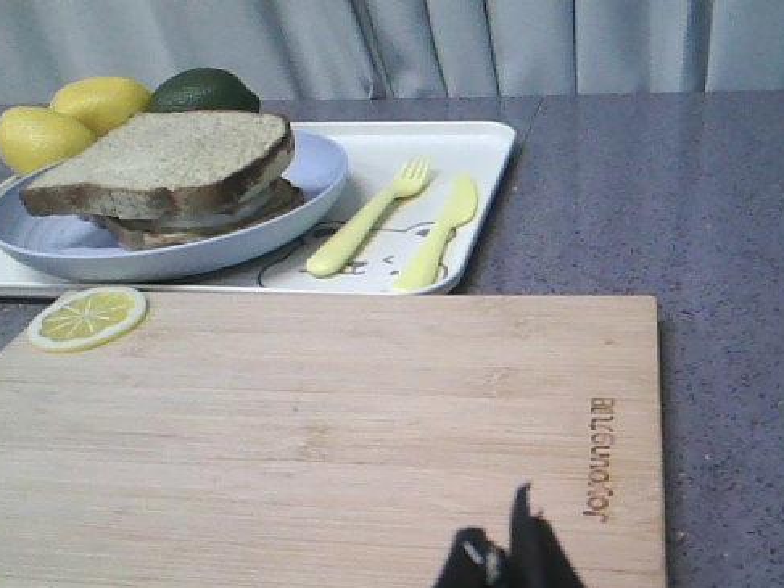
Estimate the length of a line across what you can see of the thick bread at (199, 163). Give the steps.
Actual size ~ 15.0 cm
Endpoints: (49, 169), (290, 160)
Size in pixels = sqrt((290 - 49)**2 + (169 - 160)**2) = 241 px
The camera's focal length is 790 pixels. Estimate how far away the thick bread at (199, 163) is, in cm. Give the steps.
Distance from the camera = focal length * actual size / size in pixels = 790 * 15.0 / 241 = 49.2 cm
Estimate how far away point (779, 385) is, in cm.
36.2
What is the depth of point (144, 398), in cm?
36.4
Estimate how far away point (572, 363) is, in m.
0.359
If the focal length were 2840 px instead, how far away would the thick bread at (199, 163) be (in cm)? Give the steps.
Distance from the camera = focal length * actual size / size in pixels = 2840 * 15.0 / 241 = 176.8 cm
